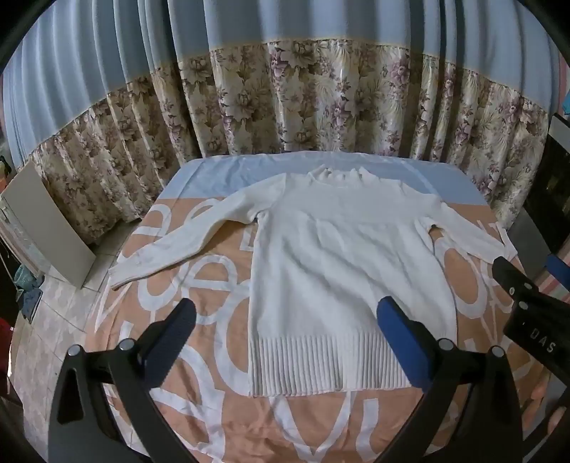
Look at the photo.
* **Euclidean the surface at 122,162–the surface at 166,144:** 364 millimeters
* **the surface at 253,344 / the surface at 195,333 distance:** 99 millimeters
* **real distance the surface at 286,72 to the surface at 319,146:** 366 millimeters
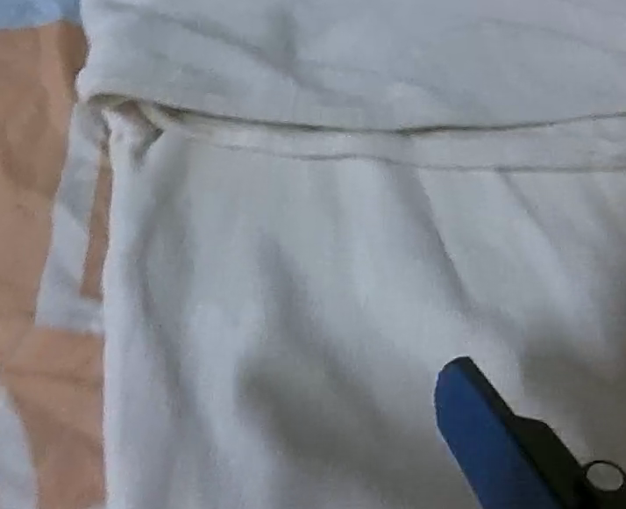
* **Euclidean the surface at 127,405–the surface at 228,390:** 32 millimeters
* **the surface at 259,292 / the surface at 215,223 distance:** 32 millimeters
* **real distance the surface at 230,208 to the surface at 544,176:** 136 millimeters
